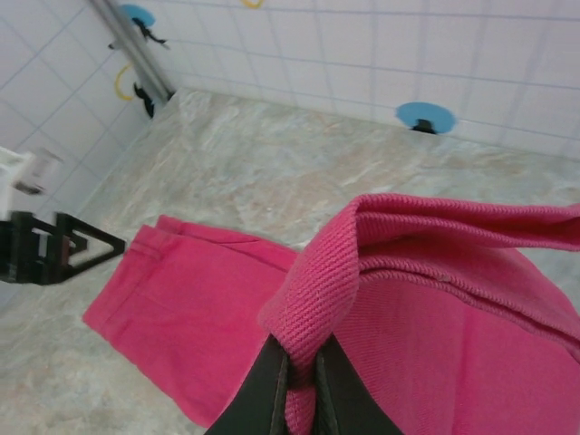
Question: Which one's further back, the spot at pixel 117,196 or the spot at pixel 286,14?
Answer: The spot at pixel 117,196

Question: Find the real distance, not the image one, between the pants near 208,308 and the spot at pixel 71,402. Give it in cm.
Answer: About 22.7 cm

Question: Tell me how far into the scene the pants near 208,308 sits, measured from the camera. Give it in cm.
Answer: About 48.3 cm

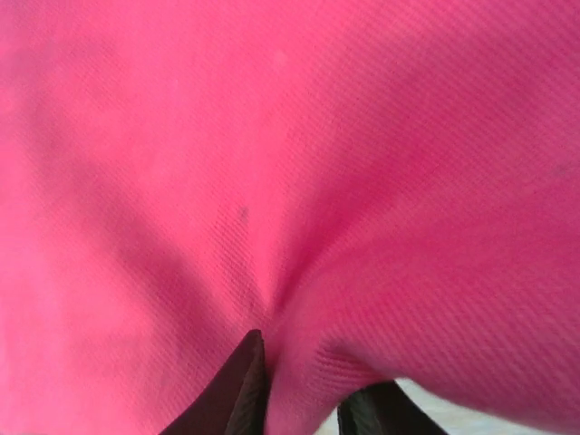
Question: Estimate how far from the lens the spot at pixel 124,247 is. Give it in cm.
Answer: About 11.7 cm

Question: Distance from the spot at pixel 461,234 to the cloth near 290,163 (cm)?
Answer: About 4.7 cm

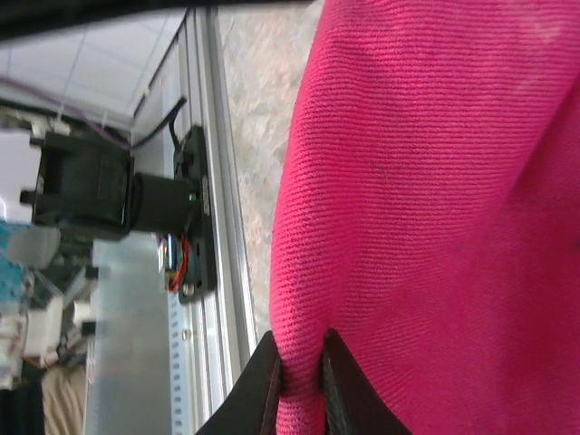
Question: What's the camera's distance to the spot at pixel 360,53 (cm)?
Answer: About 8.8 cm

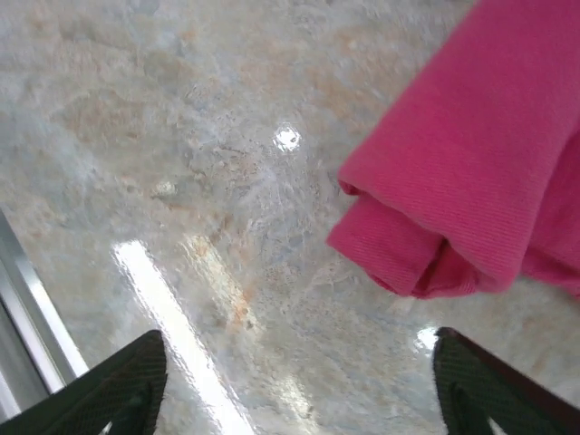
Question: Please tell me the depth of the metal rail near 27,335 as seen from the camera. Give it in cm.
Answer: About 21.1 cm

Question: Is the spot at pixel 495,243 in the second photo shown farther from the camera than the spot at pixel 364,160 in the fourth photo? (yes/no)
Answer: No

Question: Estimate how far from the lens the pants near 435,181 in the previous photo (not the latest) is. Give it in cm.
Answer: About 10.0 cm

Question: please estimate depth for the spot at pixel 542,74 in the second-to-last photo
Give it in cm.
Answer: About 9.8 cm

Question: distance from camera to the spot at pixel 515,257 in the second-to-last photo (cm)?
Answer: About 12.8 cm

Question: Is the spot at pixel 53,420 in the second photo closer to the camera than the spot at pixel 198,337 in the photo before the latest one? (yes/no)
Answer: Yes

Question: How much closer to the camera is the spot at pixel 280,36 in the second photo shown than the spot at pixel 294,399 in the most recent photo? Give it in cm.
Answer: 9.9 cm

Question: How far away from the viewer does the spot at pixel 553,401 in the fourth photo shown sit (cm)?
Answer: About 5.8 cm

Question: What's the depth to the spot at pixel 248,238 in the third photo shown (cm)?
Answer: About 30.5 cm

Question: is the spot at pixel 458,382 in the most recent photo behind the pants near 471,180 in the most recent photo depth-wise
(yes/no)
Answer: No

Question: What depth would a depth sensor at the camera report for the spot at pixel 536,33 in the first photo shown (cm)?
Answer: About 37.2 cm

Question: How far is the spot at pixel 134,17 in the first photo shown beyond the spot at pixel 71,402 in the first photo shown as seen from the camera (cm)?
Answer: About 17.4 cm

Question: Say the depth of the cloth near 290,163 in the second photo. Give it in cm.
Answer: About 9.7 cm

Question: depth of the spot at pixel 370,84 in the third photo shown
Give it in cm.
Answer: About 9.0 cm

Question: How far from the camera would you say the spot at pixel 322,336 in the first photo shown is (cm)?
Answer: About 8.4 cm

